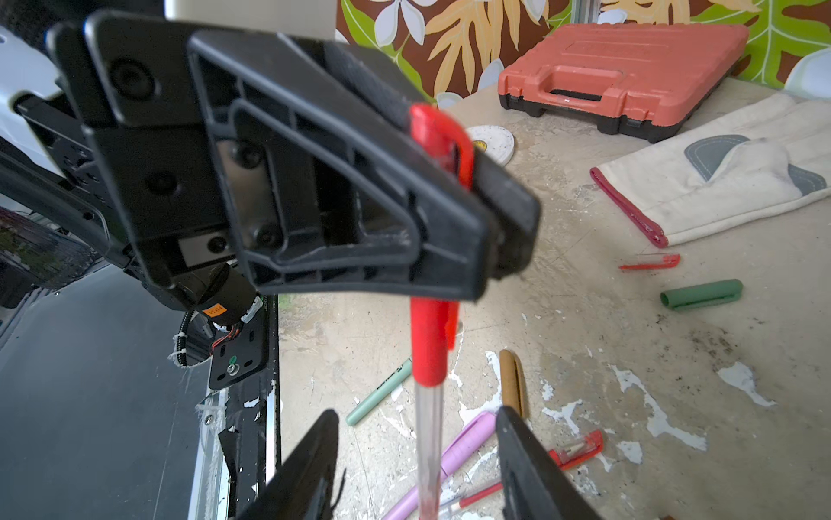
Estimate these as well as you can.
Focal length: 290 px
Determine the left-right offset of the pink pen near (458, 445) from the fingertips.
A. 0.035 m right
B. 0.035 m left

A

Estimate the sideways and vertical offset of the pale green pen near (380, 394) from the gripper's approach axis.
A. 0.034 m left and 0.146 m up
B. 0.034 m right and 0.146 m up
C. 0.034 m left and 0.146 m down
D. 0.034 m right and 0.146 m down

C

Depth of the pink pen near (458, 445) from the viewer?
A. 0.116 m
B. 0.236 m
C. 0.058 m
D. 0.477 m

B

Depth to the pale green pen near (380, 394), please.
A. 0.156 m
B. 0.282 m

B

